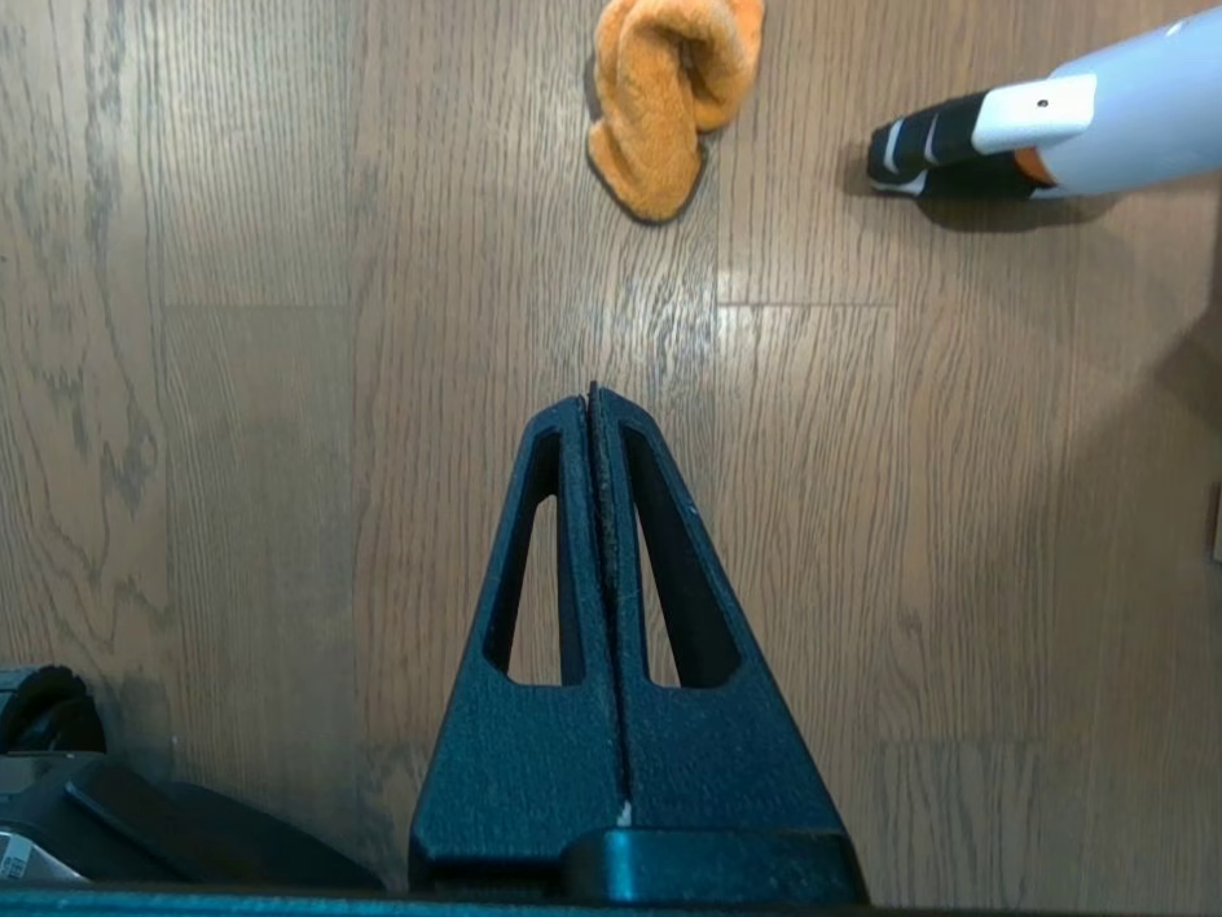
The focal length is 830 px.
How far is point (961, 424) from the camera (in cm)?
58.4
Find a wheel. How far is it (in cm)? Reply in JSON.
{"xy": [3, 711], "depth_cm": 48.9}
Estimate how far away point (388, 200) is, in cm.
56.8
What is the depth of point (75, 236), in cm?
56.8
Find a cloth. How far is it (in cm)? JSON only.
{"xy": [676, 47], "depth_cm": 51.4}
